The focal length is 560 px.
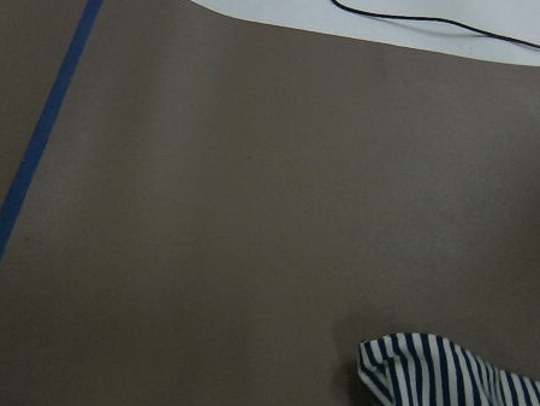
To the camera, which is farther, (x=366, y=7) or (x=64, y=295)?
(x=366, y=7)

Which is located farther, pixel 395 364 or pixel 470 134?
pixel 470 134

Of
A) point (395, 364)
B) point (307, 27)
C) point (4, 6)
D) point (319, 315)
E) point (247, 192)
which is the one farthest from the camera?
point (307, 27)

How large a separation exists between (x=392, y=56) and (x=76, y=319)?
26.7 cm

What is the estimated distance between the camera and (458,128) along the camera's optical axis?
1.188 feet

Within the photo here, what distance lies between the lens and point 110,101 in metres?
0.34

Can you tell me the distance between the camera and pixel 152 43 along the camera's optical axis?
1.200ft

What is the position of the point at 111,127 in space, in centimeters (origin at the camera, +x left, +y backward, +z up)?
(9.4, -32.7, 4.5)

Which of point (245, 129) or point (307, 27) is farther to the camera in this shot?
point (307, 27)

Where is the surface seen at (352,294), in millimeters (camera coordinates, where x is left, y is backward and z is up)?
(-43, -292, -47)

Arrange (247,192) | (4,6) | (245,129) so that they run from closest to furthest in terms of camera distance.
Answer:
(247,192), (245,129), (4,6)

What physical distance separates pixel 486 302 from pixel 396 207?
7.0cm

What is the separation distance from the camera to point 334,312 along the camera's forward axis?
28.5 cm

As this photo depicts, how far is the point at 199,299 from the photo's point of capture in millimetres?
279

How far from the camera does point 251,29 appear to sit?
0.39 m

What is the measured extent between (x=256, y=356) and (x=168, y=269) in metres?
0.06

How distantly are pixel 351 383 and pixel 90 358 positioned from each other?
0.406ft

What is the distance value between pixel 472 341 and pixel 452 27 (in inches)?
15.51

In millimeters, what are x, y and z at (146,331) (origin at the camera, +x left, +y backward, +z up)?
(60, -267, -62)

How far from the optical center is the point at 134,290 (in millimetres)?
277

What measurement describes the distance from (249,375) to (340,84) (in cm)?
19.8

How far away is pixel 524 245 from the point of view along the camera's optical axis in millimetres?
322

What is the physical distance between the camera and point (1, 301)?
0.27 meters
